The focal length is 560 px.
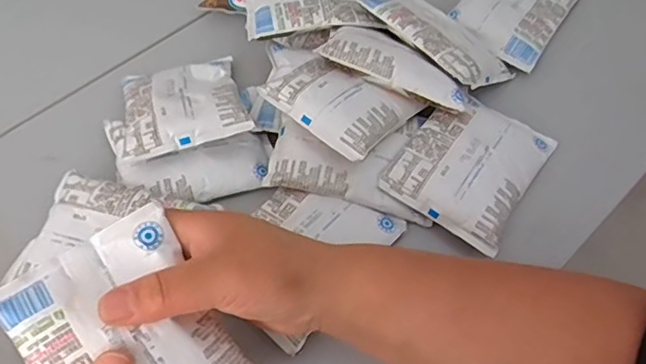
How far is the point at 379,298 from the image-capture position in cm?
30.6

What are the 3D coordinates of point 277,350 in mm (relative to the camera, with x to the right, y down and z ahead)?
(-30, 110, 362)

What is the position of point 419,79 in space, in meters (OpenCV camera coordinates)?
(0.076, -0.080, 0.435)

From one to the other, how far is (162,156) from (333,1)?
0.199 m

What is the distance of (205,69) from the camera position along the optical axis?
49.1cm

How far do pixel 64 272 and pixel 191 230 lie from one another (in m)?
0.068

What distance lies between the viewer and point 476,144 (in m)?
0.431

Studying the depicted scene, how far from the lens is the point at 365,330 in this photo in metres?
0.313

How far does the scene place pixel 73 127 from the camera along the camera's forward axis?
0.479 meters

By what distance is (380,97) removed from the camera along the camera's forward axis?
16.95 inches

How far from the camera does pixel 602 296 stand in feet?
1.074

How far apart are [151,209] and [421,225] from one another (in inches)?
8.07

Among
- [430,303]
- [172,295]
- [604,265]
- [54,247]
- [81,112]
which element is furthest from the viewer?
[604,265]

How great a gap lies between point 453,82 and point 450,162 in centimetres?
6.6

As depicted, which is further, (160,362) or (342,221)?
(342,221)

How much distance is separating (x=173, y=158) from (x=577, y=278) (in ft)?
0.971

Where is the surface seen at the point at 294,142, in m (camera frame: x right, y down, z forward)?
(-0.021, -0.030, 0.424)

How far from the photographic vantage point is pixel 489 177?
16.36 inches

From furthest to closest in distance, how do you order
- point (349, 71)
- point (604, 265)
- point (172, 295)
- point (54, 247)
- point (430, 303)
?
point (604, 265)
point (349, 71)
point (54, 247)
point (430, 303)
point (172, 295)

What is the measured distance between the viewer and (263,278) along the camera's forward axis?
28.2 centimetres

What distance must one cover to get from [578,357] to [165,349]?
0.720ft

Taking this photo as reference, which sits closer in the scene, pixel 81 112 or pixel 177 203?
pixel 177 203

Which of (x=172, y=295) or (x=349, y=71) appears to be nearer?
(x=172, y=295)
